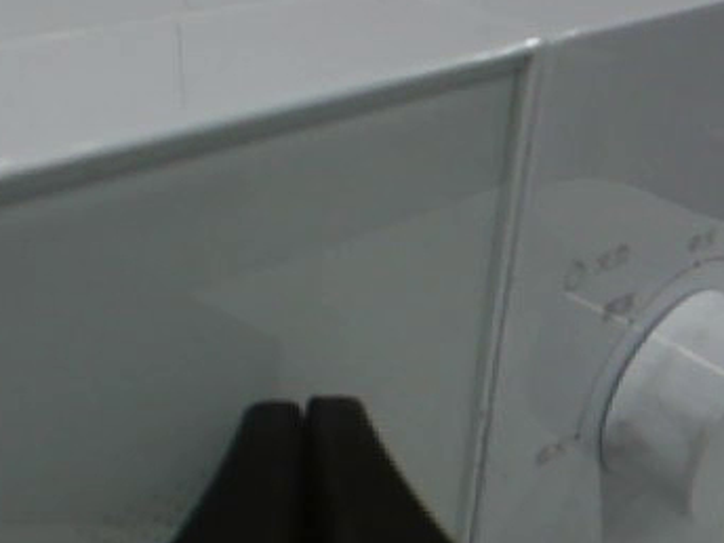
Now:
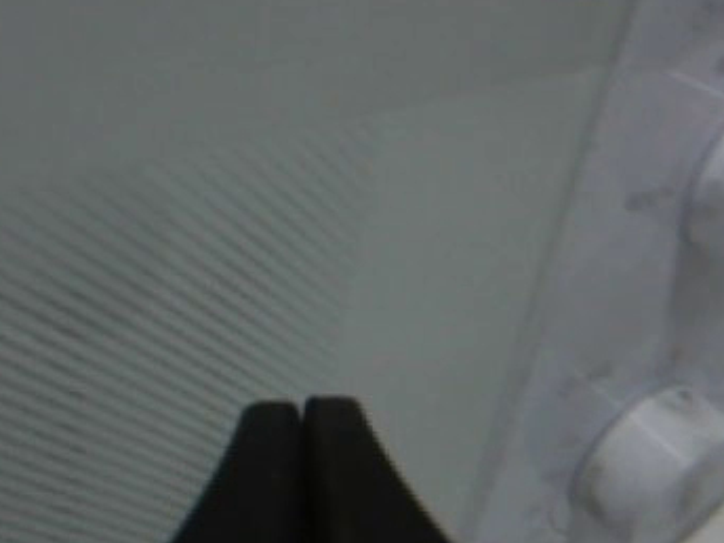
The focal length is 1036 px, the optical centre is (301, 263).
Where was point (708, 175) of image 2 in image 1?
[615, 412]
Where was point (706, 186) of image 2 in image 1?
[614, 425]
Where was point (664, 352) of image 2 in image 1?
out of view
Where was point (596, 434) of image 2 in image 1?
out of view
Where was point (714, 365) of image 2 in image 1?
out of view
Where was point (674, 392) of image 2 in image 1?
out of view
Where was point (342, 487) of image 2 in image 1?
on the gripper
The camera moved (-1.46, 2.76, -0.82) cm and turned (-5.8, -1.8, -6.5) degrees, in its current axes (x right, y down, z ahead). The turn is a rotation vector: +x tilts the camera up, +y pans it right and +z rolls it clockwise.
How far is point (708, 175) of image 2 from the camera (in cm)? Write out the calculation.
In image 1: (615, 412)
Lens distortion: small
With the camera's turn undone = (615, 412) rotated by (5.8, 1.8, 6.5) degrees = (634, 344)
Parallax in y = 344 − 175 = 169 px
Pixels from centre = 344 − 263 = 81 px
Depth = (focal length × move down − pixels from centre × move ahead) / parallax = (1036 × 2.76 − 81 × (-0.82)) / 169 = (2859.36 − (-66.42)) / 169 = 2925.78 / 169 = 17.3 cm
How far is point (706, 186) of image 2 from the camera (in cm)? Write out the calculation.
In image 1: (614, 425)
Lens distortion: small
With the camera's turn undone = (614, 425) rotated by (5.8, 1.8, 6.5) degrees = (631, 356)
Parallax in y = 356 − 186 = 170 px
Pixels from centre = 356 − 263 = 93 px
Depth = (focal length × move down − pixels from centre × move ahead) / parallax = (1036 × 2.76 − 93 × (-0.82)) / 170 = (2859.36 − (-76.26)) / 170 = 2935.62 / 170 = 17.3 cm
